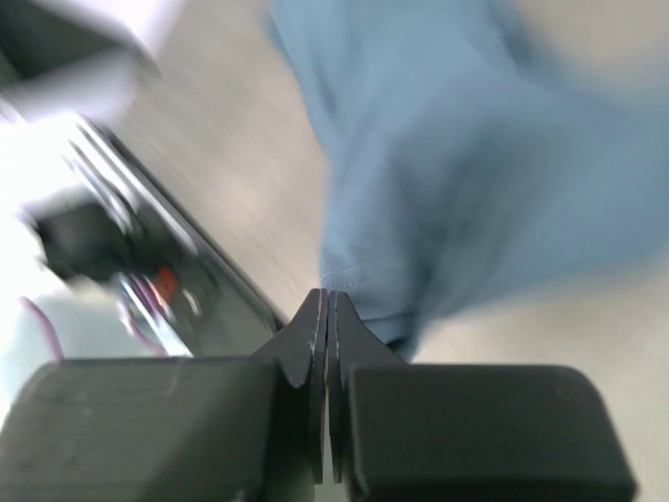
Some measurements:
The surface at <90, 349> and the surface at <496, 122>: which is further from the camera? Reply in plain English.
Farther: the surface at <90, 349>
Would you say the surface at <390, 167> sits under 20 cm away from the camera?
No.
please estimate depth for the surface at <451, 50>
Reply in plain English.
Looks like 33.2 cm.
Looking at this photo, what's the depth of the surface at <4, 184>? Reply in plain English.
That's 63.1 cm.
What is the depth value of the surface at <362, 77>? Reply in plain English.
Approximately 37.8 cm.
what's the real distance the surface at <90, 349> to the surface at <390, 167>
Reply in plain English.
About 51.8 cm apart.
distance camera the surface at <552, 183>
Reply in plain English.
Somewhere near 29.9 cm.
